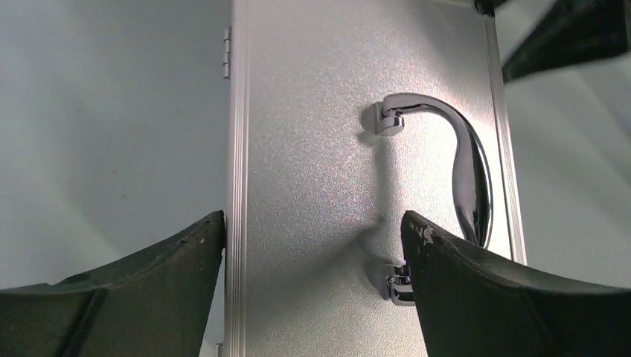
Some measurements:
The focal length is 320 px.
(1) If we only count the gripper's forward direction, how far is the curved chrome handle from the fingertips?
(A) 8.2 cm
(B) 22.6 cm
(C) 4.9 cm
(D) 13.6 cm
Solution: (C) 4.9 cm
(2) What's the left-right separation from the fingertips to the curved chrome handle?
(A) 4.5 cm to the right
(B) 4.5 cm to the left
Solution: (A) 4.5 cm to the right
